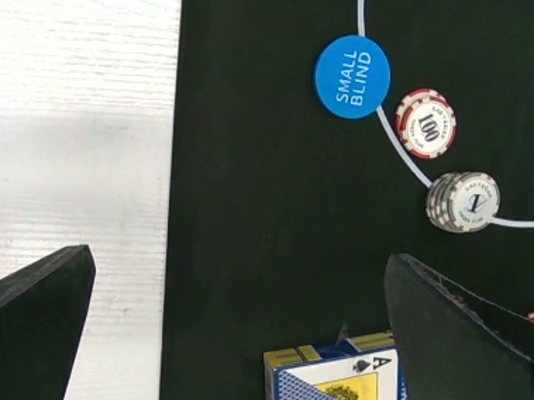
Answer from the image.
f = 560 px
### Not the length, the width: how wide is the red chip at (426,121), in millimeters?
40 mm.

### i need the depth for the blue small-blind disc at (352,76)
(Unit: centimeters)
34.0 cm.

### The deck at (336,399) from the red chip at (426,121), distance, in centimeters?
18.9 cm.

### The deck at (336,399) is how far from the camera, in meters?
0.357 m.

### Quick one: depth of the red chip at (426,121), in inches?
14.1 in.

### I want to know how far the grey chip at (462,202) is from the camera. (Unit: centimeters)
36.3 cm.

